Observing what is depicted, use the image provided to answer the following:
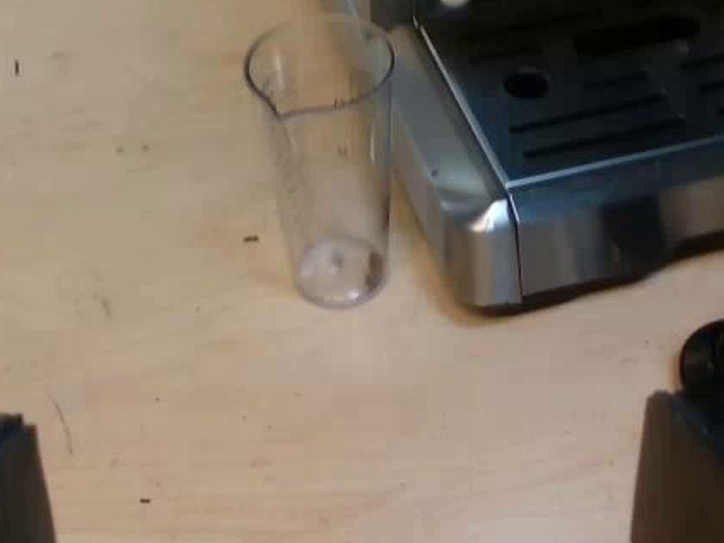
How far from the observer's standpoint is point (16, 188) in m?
0.480

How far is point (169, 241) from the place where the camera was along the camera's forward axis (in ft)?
1.486

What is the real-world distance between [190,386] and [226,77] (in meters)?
0.191

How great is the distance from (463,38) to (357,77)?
84 mm

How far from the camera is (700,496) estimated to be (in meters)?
0.105

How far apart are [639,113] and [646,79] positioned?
0.86 inches

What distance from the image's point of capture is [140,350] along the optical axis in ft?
1.359

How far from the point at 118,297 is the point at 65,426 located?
0.207 feet

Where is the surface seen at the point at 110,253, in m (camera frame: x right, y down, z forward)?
(-0.110, -0.008, 0.450)

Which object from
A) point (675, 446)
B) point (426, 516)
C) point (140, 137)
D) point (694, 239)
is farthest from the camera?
point (140, 137)

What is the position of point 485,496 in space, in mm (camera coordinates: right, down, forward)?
(43, 78, 366)

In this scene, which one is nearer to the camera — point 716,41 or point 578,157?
point 578,157

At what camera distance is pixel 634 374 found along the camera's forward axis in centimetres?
39.6

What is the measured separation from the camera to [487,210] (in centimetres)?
38.2

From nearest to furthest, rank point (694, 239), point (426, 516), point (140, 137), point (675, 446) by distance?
point (675, 446) < point (426, 516) < point (694, 239) < point (140, 137)

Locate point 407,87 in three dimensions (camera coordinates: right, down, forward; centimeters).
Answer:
(1.9, -7.7, 43.3)

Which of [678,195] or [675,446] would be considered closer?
[675,446]

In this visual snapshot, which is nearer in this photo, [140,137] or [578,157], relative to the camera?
[578,157]

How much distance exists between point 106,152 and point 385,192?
0.169 metres

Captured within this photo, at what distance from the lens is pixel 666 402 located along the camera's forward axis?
0.113 meters

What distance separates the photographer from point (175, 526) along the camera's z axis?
363 mm

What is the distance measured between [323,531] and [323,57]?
0.169m

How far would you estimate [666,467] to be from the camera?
0.113m
